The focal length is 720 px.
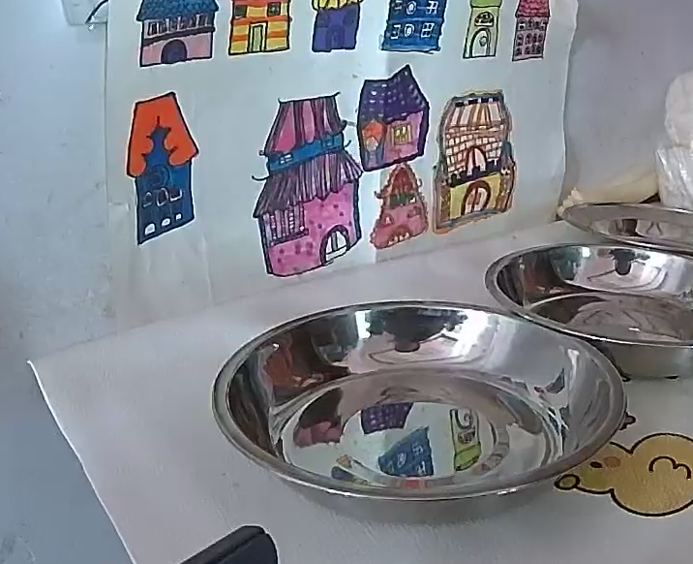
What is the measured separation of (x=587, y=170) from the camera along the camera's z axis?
60.9 centimetres

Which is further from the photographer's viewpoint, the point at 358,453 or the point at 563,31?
the point at 563,31

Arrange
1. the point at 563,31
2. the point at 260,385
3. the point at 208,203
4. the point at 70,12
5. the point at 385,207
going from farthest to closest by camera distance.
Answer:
1. the point at 563,31
2. the point at 385,207
3. the point at 208,203
4. the point at 70,12
5. the point at 260,385

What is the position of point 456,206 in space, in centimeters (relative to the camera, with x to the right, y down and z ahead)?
(8.0, -5.5, 52.9)

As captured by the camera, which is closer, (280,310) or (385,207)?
(280,310)

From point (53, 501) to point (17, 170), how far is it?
194 mm

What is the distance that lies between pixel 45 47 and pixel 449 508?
11.74 inches

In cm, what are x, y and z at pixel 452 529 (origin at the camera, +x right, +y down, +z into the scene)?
(3.5, 8.6, 24.0)

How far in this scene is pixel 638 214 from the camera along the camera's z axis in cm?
56.5

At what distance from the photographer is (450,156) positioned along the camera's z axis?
0.517 meters

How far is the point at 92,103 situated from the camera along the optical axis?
366mm

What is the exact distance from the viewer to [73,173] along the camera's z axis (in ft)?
1.218

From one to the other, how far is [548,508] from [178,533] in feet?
0.447

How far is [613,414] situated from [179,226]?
27.0 centimetres

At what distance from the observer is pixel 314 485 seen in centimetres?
22.1

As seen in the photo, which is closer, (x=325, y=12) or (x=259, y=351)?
(x=259, y=351)

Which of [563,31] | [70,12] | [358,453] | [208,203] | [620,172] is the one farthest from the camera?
[620,172]

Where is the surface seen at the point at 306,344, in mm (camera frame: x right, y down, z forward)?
(-19, 28, 332)

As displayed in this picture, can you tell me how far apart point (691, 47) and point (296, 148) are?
0.456 m

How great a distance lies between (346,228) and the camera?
0.484 meters

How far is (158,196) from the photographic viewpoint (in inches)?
15.86

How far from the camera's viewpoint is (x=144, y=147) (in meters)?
0.391

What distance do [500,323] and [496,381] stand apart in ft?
0.103
